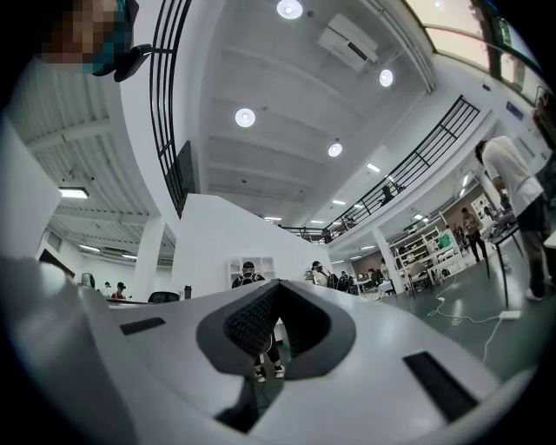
Taking depth into account, what's the distance between the point at (278, 102) and the point at (321, 212)? I need it in metres. Just the number.

7.43

Depth estimate for the point at (338, 184), please. I need it in metres. Just the number.

6.44

What is the distance between the point at (338, 184) and the point at (346, 182), measured point to point? I need it in metres. Just the number.

0.48

What's the camera depth reading for the point at (298, 178)? I need it in metres. Just the number.

7.32

